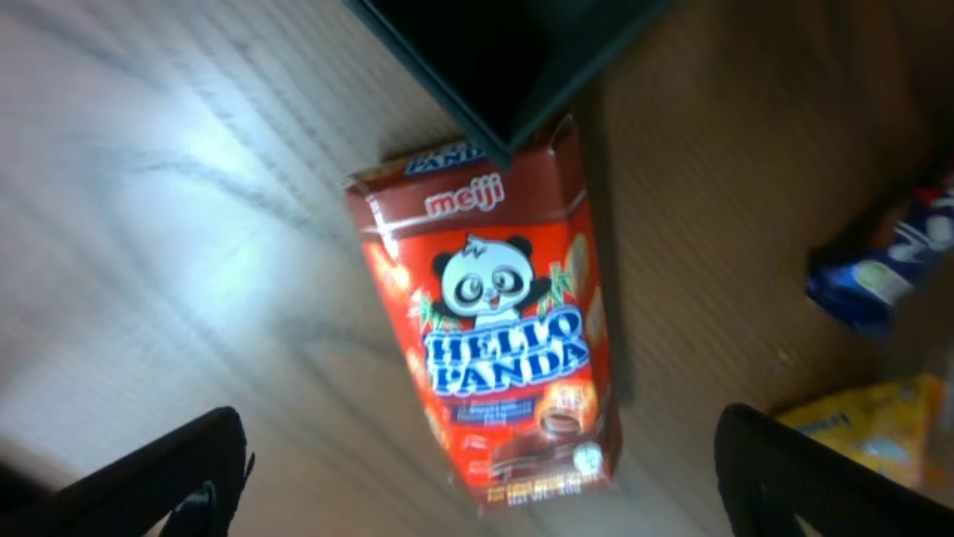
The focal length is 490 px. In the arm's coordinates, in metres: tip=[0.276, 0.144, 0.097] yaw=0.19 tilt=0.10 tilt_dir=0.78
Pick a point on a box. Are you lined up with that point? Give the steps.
Box: pixel (500, 322)
Spot straight below the gripper: (455, 298)
Error right in the picture: about 0.015 m
Error up in the picture: about -0.009 m
Picture right, in the arm's axes = (cos(yaw), sin(yaw)) = (cos(0.19), sin(0.19)) = (0.982, 0.189)
Picture up, in the arm's axes = (-sin(yaw), cos(yaw)) = (-0.189, 0.982)
Move = error right * picture right + error up * picture up = 0.015 * (0.982, 0.189) + (-0.009) * (-0.189, 0.982) = (0.016, -0.006) m
Target = tip + move = (0.276, 0.144) + (0.016, -0.006) = (0.292, 0.138) m
Distance to move = sqrt(0.016^2 + (-0.006)^2) = 0.017 m
Lined up (within 0.02 m)? 0.017 < 0.02, so yes
